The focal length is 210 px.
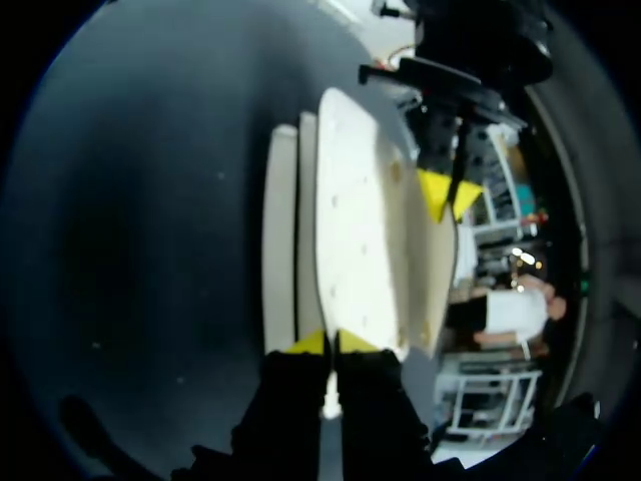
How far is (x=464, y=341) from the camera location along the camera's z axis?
278.3 centimetres

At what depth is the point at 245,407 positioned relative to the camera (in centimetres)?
10.8

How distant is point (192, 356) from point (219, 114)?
170 mm

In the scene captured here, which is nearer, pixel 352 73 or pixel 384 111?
pixel 352 73

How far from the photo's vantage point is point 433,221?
15.4 cm

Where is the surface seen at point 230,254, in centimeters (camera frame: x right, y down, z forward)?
(-6.3, 0.3, 12.6)

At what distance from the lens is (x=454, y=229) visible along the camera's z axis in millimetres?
130

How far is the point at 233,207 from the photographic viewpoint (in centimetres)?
13.2

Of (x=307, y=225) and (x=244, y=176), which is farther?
(x=307, y=225)

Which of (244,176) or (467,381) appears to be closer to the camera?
(244,176)

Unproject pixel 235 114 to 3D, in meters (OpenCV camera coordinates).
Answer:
(-0.077, -0.110, 0.137)

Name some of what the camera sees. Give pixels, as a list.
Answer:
- bag [352, 219]

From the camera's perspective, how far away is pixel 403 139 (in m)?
0.471

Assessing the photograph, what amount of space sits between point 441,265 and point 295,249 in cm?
11.1

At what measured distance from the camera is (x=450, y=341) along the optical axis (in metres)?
2.970

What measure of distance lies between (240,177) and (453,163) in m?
0.159

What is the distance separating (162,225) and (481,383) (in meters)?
3.762

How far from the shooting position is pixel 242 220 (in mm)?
136
